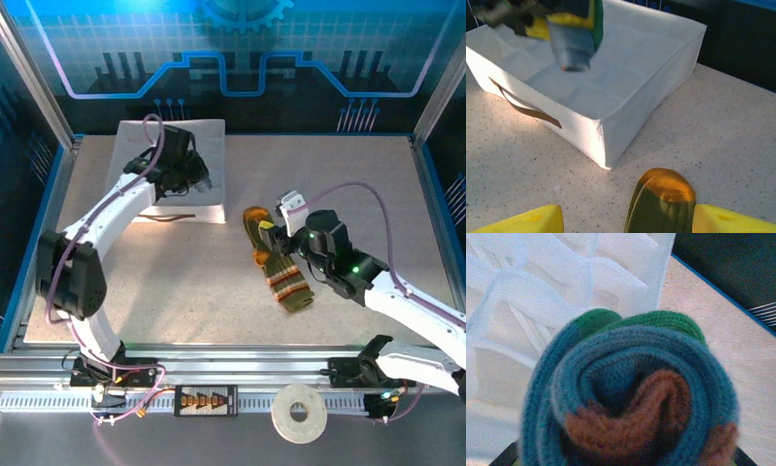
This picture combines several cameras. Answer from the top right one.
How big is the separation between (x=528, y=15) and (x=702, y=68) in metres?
0.436

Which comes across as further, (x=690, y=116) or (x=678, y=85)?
(x=678, y=85)

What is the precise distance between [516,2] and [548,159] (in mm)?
239

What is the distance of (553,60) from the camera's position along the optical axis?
42.0cm

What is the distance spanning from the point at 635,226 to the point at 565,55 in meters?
0.212

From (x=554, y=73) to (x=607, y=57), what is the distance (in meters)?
0.100

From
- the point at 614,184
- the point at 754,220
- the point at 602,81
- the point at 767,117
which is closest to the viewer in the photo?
the point at 754,220

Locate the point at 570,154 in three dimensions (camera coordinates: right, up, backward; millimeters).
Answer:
(-79, -59, -392)

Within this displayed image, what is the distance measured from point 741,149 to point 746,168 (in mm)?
37

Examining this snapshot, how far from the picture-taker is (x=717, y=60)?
57.4cm

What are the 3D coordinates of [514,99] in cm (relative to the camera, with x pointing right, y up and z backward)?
(-17.0, 2.6, -39.9)

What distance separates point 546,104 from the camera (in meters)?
0.342

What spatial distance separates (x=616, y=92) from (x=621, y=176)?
123 millimetres

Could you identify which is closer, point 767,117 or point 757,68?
point 767,117

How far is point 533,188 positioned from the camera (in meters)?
0.349

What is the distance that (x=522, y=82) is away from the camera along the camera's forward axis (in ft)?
1.158

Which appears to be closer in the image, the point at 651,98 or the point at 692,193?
the point at 692,193

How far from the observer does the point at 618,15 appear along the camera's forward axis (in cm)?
54.6

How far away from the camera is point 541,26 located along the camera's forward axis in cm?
24.2

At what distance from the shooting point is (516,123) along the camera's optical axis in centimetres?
43.7

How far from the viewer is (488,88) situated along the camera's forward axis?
18.56 inches

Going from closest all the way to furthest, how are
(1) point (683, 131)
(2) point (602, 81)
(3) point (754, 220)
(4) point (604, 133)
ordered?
1. (3) point (754, 220)
2. (4) point (604, 133)
3. (2) point (602, 81)
4. (1) point (683, 131)

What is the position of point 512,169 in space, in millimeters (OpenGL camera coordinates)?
(-162, -79, -370)
